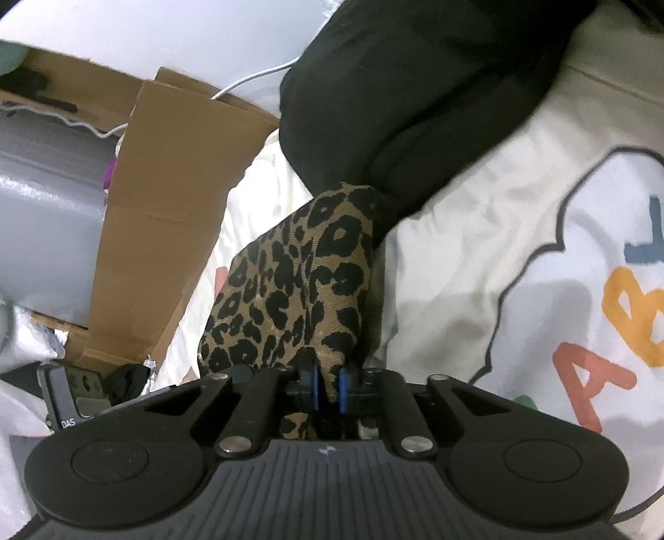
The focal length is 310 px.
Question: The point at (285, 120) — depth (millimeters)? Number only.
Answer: 286

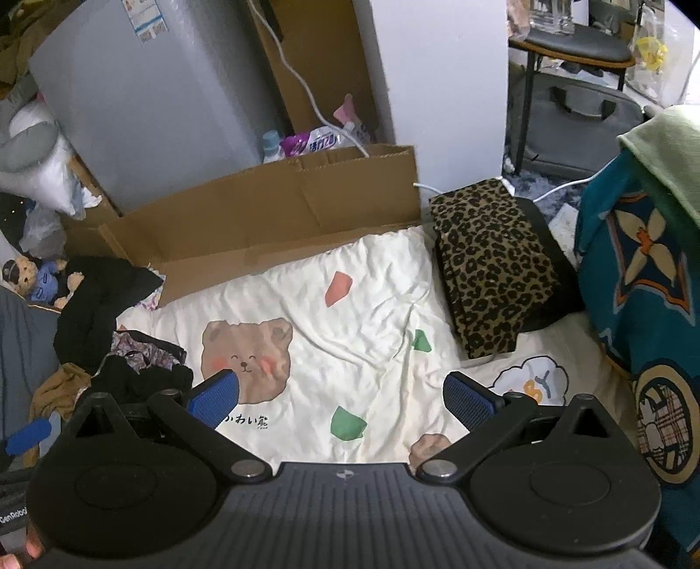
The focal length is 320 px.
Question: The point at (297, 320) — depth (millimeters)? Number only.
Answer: 657

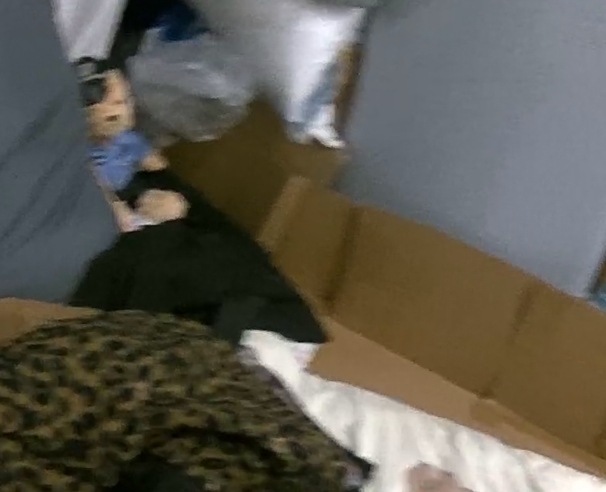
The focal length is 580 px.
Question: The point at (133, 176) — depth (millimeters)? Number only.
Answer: 928

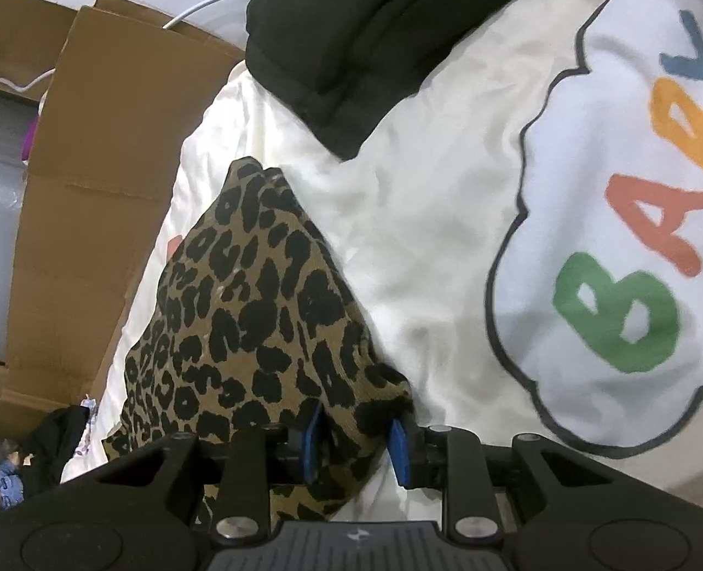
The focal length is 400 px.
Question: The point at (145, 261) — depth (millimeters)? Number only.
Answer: 587

